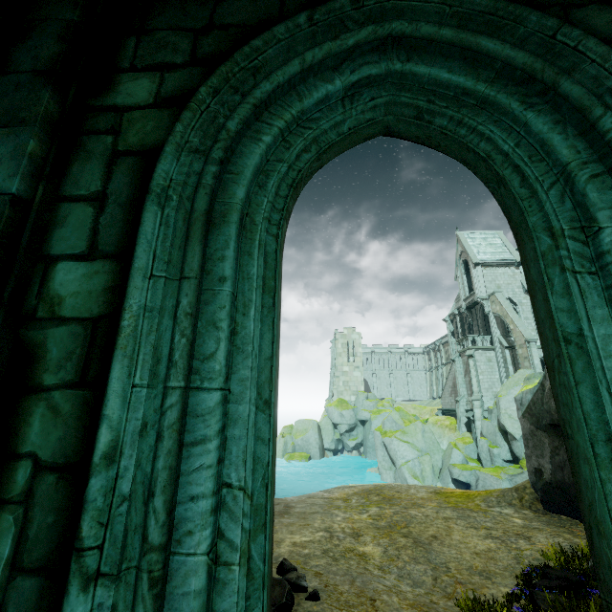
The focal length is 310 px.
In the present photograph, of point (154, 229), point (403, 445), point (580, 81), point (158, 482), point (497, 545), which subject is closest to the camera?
point (158, 482)

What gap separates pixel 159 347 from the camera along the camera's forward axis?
3.83 ft

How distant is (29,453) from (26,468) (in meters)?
0.04

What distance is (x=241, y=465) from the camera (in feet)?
4.00

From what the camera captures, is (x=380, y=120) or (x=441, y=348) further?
(x=441, y=348)

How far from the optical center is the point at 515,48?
5.03 ft

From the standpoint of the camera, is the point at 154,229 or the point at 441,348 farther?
the point at 441,348

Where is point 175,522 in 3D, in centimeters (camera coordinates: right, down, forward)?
(-46, 77, 109)

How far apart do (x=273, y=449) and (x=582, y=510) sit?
4.26 feet

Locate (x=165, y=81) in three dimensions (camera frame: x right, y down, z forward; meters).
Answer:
(-0.72, -1.16, 1.58)

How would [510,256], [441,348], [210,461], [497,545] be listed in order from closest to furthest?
1. [210,461]
2. [497,545]
3. [510,256]
4. [441,348]

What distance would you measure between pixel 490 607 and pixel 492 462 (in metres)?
25.7

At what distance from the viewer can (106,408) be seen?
40.7 inches

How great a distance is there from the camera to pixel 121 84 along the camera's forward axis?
1590 millimetres

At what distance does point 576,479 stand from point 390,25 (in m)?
2.37

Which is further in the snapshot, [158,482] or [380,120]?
[380,120]

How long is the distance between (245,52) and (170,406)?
1.72 m

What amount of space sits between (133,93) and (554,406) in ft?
38.8

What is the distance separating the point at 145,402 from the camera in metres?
1.09

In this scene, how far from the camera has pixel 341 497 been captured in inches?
475

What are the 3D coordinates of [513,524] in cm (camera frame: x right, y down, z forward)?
(580, 609, 853)

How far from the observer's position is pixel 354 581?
5738 millimetres

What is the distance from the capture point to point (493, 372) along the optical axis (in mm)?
31938
